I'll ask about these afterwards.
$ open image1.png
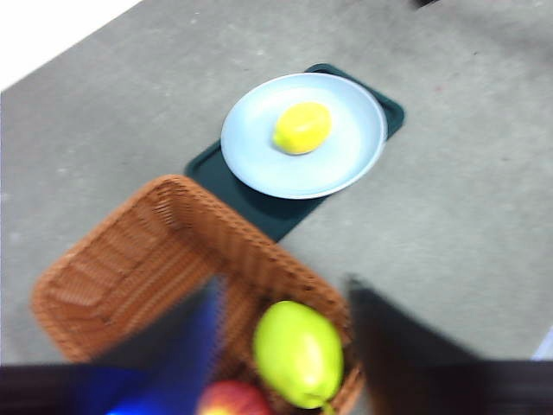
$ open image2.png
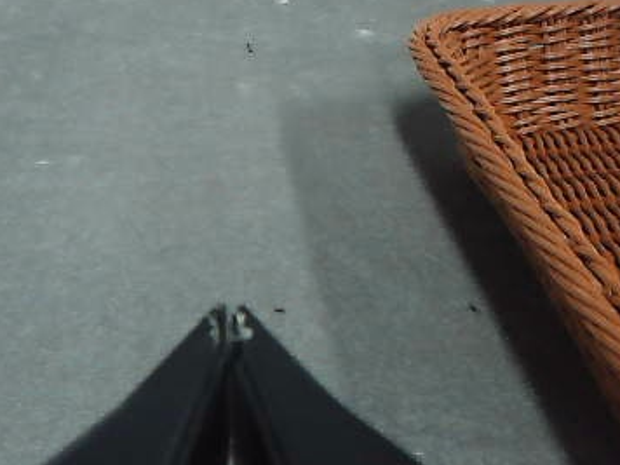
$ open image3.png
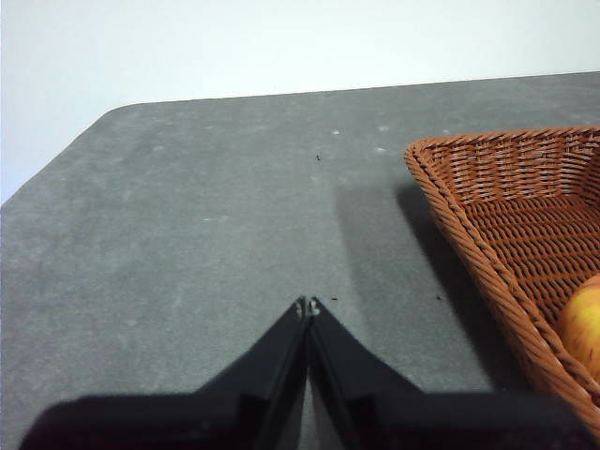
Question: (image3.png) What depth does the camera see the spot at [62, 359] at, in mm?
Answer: 269 millimeters, roughly.

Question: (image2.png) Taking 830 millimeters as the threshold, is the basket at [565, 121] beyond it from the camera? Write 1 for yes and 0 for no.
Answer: 0

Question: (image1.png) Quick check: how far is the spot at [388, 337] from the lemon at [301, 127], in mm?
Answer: Around 393 millimeters.

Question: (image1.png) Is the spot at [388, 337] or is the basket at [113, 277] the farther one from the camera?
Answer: The basket at [113, 277] lies farther out.

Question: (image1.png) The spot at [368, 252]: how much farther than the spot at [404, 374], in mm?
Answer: 347 millimeters more distance.

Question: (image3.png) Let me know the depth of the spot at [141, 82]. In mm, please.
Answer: Approximately 701 millimeters.

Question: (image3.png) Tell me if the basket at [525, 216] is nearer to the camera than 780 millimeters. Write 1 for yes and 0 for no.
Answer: 1

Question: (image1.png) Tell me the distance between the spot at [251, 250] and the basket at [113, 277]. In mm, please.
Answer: approx 164 millimeters

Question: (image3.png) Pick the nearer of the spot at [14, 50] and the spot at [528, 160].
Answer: the spot at [528, 160]

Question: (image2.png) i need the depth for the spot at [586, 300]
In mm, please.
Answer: It's about 226 millimeters away.

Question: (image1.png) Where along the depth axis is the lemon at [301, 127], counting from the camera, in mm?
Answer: Estimated at 461 millimeters.

